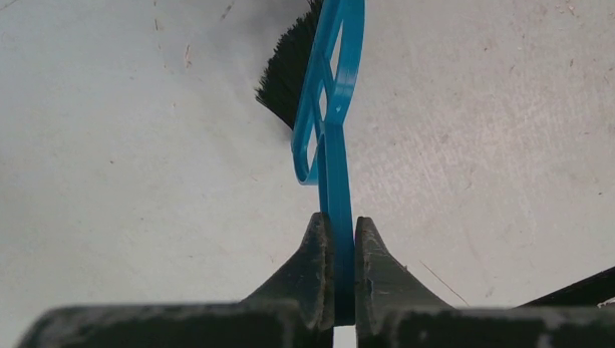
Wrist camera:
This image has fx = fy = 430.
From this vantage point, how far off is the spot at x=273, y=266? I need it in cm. About 28.1 cm.
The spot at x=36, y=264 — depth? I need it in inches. Somewhere near 10.9 in.
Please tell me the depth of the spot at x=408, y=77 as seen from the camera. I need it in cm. About 23.3 cm from the camera.
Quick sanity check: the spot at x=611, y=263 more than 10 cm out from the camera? yes
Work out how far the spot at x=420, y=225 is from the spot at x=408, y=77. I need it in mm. I get 95 mm.
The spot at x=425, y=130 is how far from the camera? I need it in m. Estimated at 0.246 m.
